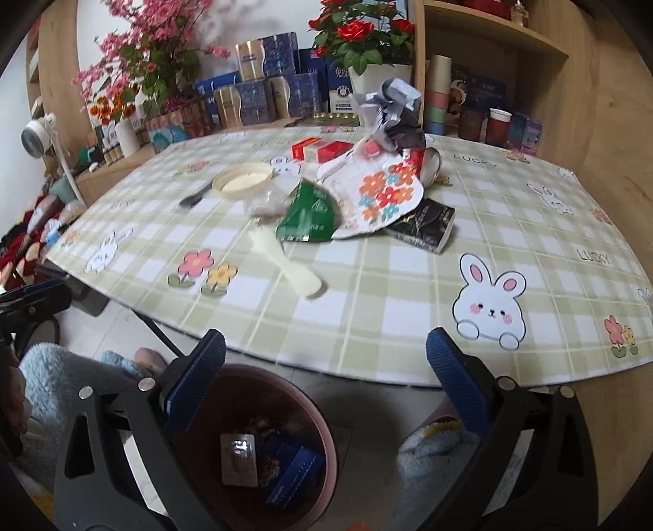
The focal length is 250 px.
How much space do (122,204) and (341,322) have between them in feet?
1.62

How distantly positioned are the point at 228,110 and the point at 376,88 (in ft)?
1.86

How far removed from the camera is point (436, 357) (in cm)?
9.8

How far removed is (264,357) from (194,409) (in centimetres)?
9.2

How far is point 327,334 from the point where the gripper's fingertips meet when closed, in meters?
0.04

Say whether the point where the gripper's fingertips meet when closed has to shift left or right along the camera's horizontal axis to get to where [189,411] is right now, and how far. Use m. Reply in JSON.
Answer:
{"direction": "left", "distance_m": 0.049}

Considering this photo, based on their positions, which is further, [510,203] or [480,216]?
[510,203]

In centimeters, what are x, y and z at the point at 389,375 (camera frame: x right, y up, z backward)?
(4.0, -7.3, -14.6)

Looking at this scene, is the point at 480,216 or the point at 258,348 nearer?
the point at 258,348

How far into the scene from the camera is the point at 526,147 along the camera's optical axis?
1.731 feet

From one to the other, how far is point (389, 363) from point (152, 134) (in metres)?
1.03

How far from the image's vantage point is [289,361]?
0.520ft

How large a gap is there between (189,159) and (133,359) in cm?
69.7

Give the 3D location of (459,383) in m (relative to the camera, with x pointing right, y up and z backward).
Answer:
(0.048, -0.044, -0.075)

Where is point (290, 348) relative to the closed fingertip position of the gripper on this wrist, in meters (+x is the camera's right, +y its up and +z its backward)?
(-0.026, -0.023, -0.036)

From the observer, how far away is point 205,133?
2.601 feet

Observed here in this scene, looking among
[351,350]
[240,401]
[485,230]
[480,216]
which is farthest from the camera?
[240,401]

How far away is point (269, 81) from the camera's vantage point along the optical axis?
27.16 inches

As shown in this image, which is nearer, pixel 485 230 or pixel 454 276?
pixel 454 276

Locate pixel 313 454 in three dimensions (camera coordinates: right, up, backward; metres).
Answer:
(-0.021, -0.289, -0.297)

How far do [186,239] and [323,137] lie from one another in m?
0.37

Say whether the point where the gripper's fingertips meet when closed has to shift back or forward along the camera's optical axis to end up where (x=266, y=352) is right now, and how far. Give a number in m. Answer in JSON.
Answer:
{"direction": "forward", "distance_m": 0.034}

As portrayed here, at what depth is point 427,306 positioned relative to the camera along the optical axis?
7.16 inches

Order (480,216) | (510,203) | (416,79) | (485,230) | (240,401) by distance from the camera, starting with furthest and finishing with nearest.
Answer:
1. (416,79)
2. (240,401)
3. (510,203)
4. (480,216)
5. (485,230)

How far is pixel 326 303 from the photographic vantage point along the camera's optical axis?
192 millimetres

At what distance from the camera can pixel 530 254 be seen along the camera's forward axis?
0.697ft

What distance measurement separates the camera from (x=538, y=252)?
0.21 m
